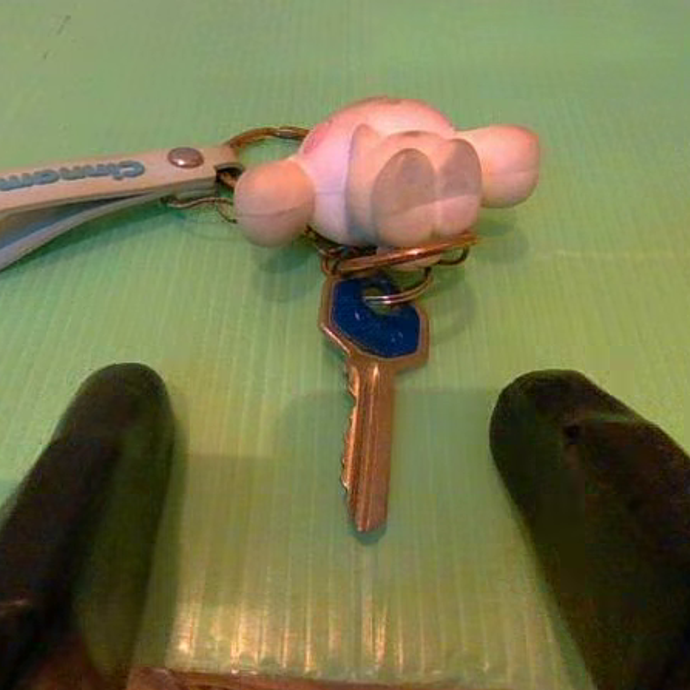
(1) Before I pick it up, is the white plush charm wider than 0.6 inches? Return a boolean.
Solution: True
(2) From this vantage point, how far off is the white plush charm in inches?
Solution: 3.8 inches
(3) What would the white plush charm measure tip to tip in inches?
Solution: 2.0 inches
